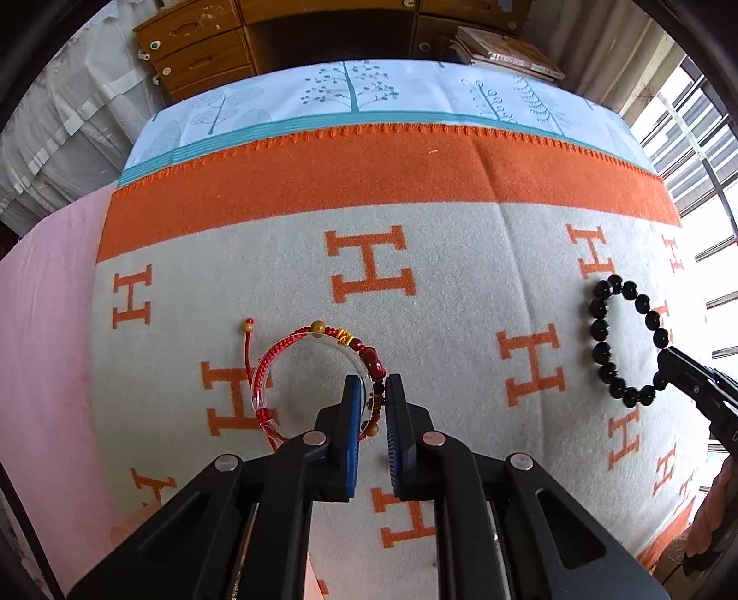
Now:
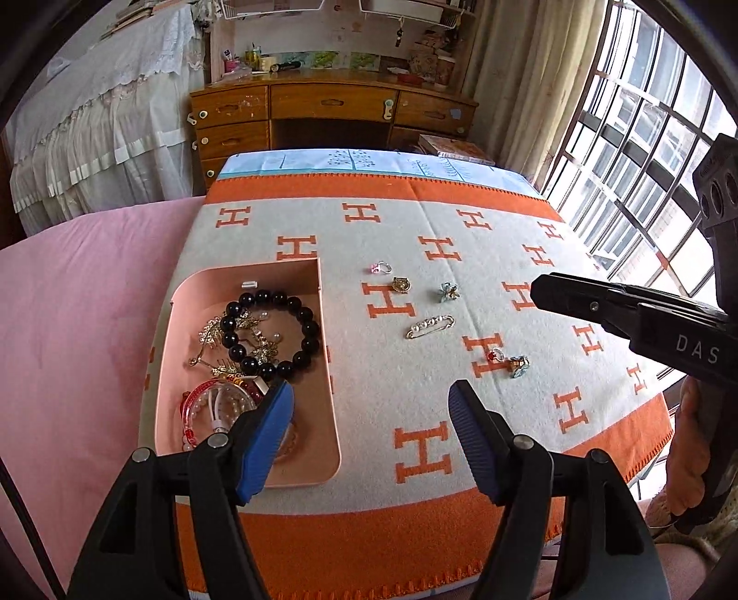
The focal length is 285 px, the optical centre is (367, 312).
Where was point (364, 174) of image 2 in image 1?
[376, 124]
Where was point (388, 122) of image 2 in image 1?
[410, 10]
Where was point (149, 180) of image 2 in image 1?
[114, 134]
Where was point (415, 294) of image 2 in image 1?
hidden
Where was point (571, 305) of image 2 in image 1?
moved
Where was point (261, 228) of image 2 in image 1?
[170, 335]
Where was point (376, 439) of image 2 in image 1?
out of view
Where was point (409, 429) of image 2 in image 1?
out of view
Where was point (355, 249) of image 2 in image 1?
hidden
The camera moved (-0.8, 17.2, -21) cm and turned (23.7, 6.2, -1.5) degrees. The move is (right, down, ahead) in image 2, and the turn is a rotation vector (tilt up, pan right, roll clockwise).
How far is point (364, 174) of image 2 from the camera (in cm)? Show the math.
Same point in image 1: (376, 124)
Lens distortion: too large to triangulate
Depth by eye ≈ 43.0 cm
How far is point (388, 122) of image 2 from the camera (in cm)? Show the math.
Same point in image 1: (410, 10)
Lens distortion: too large to triangulate
Depth by eye ≈ 95.6 cm
